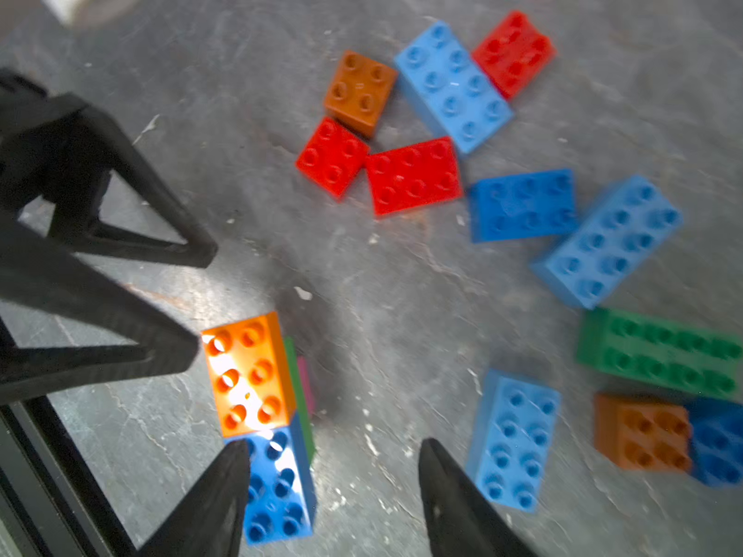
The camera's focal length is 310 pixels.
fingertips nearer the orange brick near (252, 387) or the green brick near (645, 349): the orange brick
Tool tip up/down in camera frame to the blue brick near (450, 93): up
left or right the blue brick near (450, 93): right
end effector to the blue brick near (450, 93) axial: 0.127 metres
